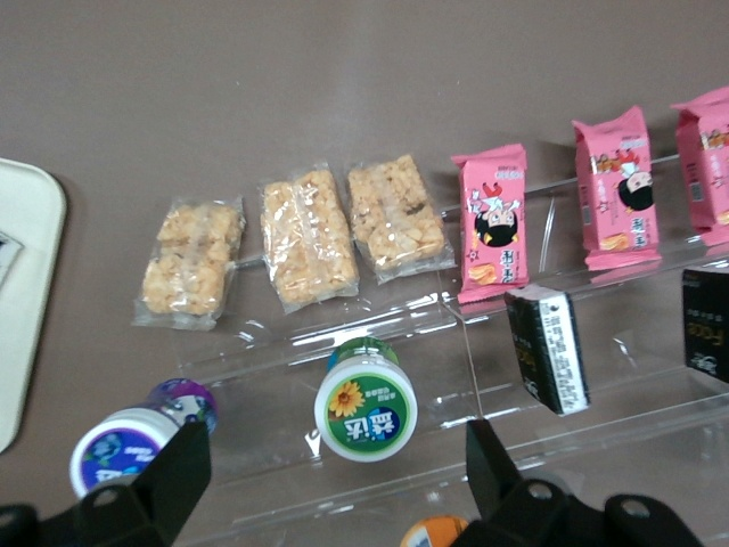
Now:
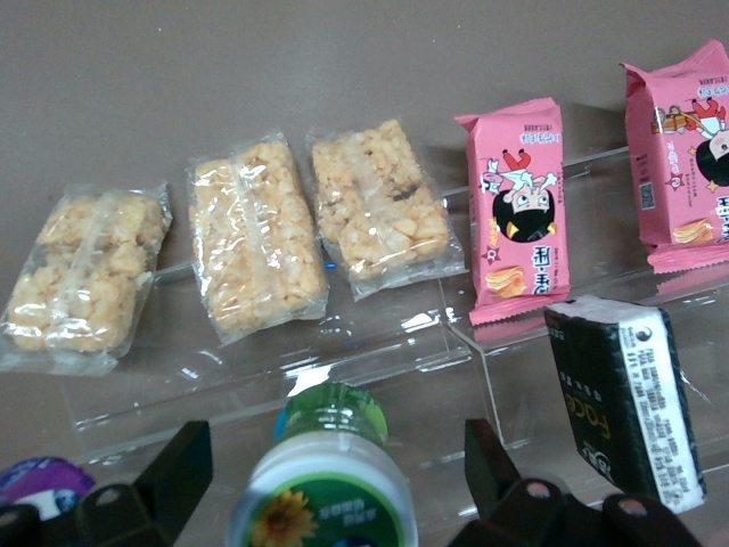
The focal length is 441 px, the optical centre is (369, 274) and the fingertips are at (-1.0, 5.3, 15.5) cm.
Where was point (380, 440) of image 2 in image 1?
[396, 363]
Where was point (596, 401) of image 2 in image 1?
[528, 348]
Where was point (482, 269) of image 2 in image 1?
[466, 265]
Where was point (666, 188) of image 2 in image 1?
[597, 211]
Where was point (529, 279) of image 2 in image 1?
[498, 272]
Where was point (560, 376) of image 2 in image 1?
[513, 336]
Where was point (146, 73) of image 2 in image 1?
[227, 115]
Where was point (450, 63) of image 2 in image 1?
[450, 110]
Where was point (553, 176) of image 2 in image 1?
[517, 201]
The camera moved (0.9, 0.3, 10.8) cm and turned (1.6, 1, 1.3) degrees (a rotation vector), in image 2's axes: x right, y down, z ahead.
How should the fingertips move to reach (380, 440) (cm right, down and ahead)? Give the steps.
Same point in image 1: (396, 363)
Lens distortion: small
Without the rotation = (396, 363) rotated by (-1.6, -1, -1.3) degrees = (391, 375)
Shift in y = 375 - 440 = -65 px
Pixels from centre = 375 - 274 = 101 px
Depth = (focal length · move down - pixels from centre · move ahead) / shift = (441 · 0.3 - 101 · 10.8) / (-65) = (132.3 - 1090.8) / (-65) = -958.5 / (-65) = 14.7 cm
Right of the camera = (x - centre x) · depth / focal length = (380 - 369) · 14.7 / 441 = 0.4 cm
Down from the camera = (y - centre y) · depth / focal length = (440 - 274) · 14.7 / 441 = 5.5 cm
From the fingertips = (right, down, depth) - fingertips = (0.4, 5.5, 14.7) - (-1.0, 5.3, 15.5) = (1.4, 0.2, -0.8) cm
Would closing now pinch that exact spot? yes
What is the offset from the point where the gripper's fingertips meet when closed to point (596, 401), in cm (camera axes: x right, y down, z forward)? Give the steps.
Same point in image 1: (528, 348)
Lens distortion: small
Without the rotation = (528, 348) rotated by (-1.6, -1, -1.3) degrees = (522, 357)
Shift in x = 522 - 596 = -74 px
Pixels from centre = 522 - 369 = 153 px
Depth = (focal length · move right - pixels from centre · move ahead) / shift = (441 · 0.9 - 153 · 10.8) / (-74) = (396.9 - 1652.4) / (-74) = -1255.5 / (-74) = 17.0 cm
Right of the camera = (x - centre x) · depth / focal length = (596 - 369) · 17.0 / 441 = 8.8 cm
Down from the camera = (y - centre y) · depth / focal length = (401 - 274) · 17.0 / 441 = 4.9 cm
From the fingertips = (right, down, depth) - fingertips = (8.8, 4.9, 17.0) - (-1.0, 5.3, 15.5) = (9.8, -0.4, 1.5) cm
Would closing now pinch that exact spot? no
